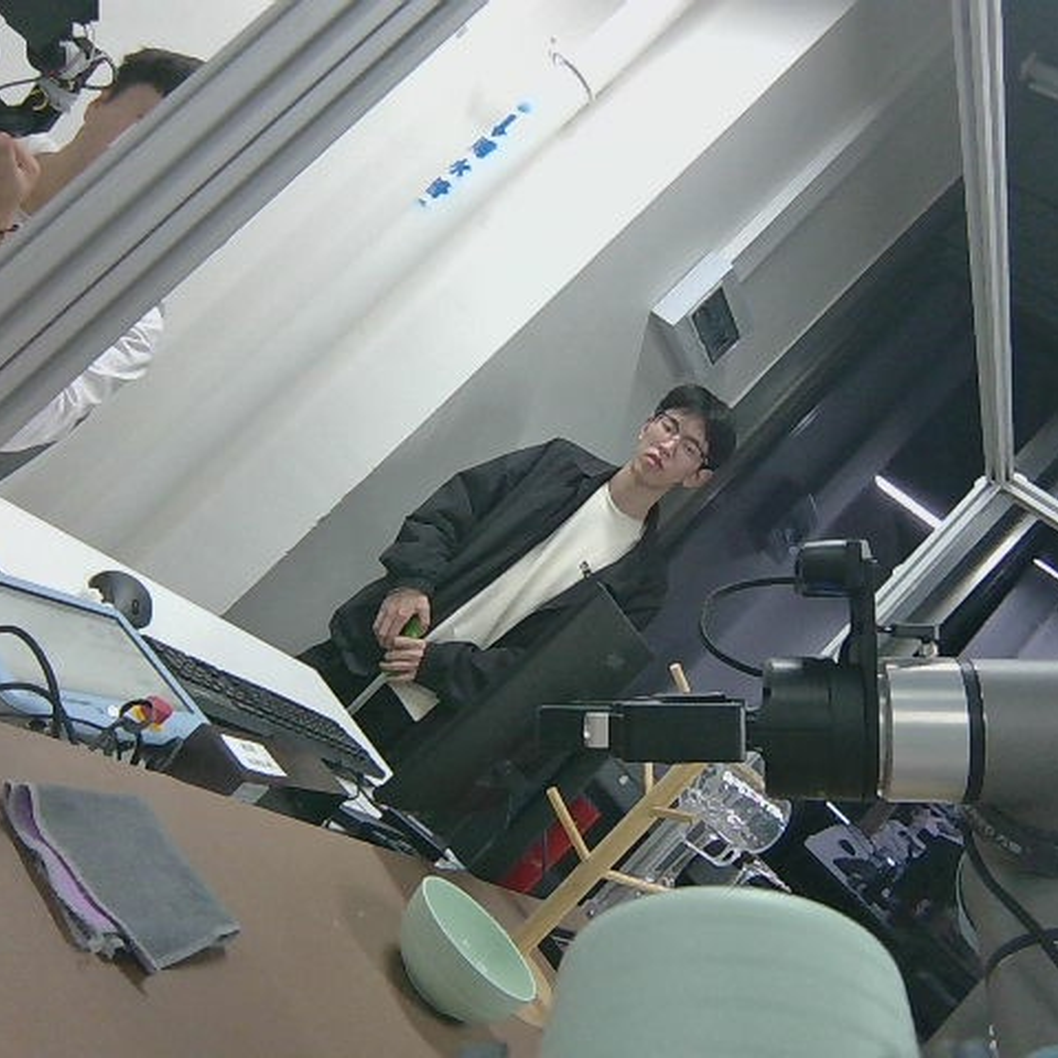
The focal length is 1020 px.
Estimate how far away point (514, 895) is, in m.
1.277
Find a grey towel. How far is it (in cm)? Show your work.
Position in the image: (122, 880)
Opposite edges: (45, 785), (177, 959)
Size in the image = √((177 − 45)² + (959 − 785)²) = 218 px
True size ≈ 12.8 cm
Depth = focal length × true size / size in the image = 1020 × 12.8 / 218 = 59.9 cm
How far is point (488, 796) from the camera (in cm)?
130.1
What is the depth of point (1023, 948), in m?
0.483
